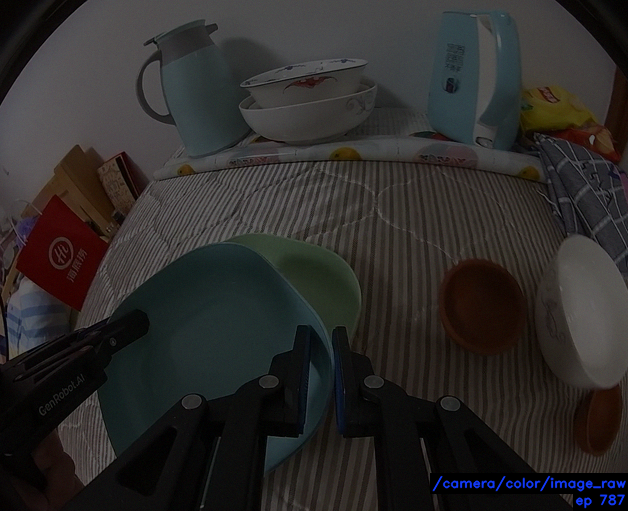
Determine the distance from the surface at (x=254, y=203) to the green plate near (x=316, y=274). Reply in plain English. The surface at (x=254, y=203) and the green plate near (x=316, y=274) are 0.141 meters apart.
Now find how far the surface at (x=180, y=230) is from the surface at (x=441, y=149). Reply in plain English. The real-world distance between the surface at (x=441, y=149) and the surface at (x=180, y=230) is approximately 0.329 meters.
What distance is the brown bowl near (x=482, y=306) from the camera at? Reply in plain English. The camera is separated from the brown bowl near (x=482, y=306) by 0.154 meters.
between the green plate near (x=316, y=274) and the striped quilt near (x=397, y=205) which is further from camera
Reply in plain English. Of the green plate near (x=316, y=274) and the striped quilt near (x=397, y=205), the one with the larger depth is the striped quilt.
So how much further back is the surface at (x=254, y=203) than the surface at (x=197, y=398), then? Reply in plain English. Seen from the camera, the surface at (x=254, y=203) lies further off than the surface at (x=197, y=398) by about 0.211 meters.
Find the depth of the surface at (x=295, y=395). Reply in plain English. The surface at (x=295, y=395) is at a depth of 0.071 meters.
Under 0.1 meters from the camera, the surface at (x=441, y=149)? no
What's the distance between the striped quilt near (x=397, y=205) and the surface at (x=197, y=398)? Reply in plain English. Straight-line distance, the striped quilt near (x=397, y=205) to the surface at (x=197, y=398): 0.231 meters.
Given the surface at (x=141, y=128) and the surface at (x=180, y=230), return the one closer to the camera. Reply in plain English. In the depth comparison of the surface at (x=141, y=128) and the surface at (x=180, y=230), the closer one is the surface at (x=180, y=230).
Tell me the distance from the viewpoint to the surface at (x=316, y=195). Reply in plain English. In this image, the depth of the surface at (x=316, y=195) is roughly 0.264 meters.
